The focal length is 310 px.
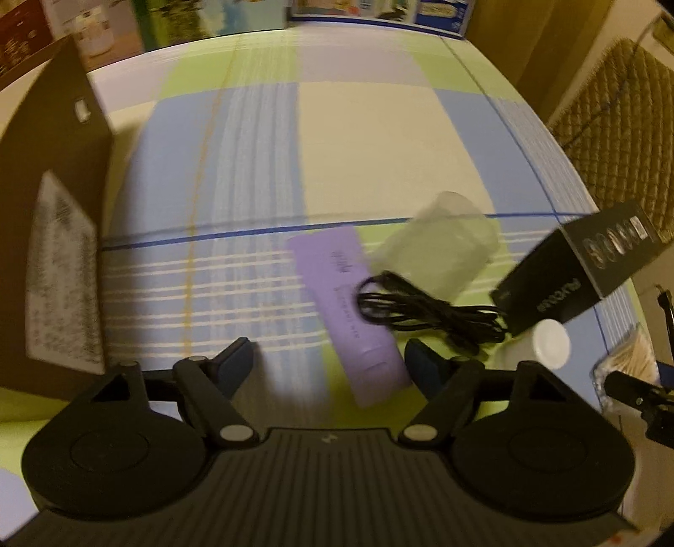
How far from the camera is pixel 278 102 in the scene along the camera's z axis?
0.829ft

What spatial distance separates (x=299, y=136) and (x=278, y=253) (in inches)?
4.16

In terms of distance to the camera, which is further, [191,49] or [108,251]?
[191,49]

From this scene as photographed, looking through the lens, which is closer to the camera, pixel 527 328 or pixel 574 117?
pixel 527 328

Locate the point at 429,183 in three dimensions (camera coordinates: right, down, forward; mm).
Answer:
(76, -63, 222)

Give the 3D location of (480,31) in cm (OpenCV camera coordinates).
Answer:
(30.5, -47.5, 44.1)

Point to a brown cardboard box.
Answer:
(50, 244)

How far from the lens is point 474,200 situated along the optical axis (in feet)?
0.720

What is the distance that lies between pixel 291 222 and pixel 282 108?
0.124 m

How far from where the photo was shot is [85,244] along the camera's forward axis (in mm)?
150

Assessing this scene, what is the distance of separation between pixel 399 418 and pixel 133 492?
13.9 centimetres

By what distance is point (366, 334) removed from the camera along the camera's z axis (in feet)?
0.501

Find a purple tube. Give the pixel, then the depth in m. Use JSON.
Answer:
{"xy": [346, 311], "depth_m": 0.162}

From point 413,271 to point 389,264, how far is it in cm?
1.6

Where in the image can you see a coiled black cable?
(426, 314)

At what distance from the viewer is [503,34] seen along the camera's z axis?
0.441 meters

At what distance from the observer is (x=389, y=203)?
0.210m

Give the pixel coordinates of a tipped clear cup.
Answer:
[442,248]

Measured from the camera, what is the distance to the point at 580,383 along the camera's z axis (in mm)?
158

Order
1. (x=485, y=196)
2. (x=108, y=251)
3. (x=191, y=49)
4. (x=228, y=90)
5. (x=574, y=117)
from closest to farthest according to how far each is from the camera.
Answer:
(x=108, y=251)
(x=485, y=196)
(x=228, y=90)
(x=191, y=49)
(x=574, y=117)

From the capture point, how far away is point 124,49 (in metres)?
0.282
